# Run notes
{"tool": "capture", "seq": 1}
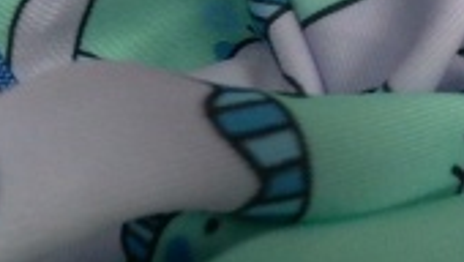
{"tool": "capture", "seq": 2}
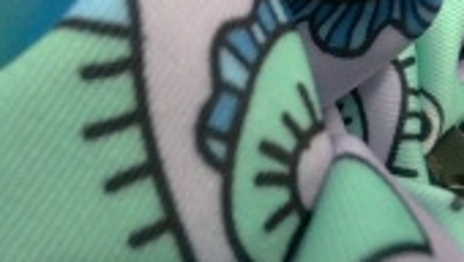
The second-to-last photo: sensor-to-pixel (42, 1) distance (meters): 0.11
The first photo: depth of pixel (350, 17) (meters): 0.10
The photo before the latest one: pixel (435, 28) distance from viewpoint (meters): 0.09
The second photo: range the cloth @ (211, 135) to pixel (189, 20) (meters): 0.01
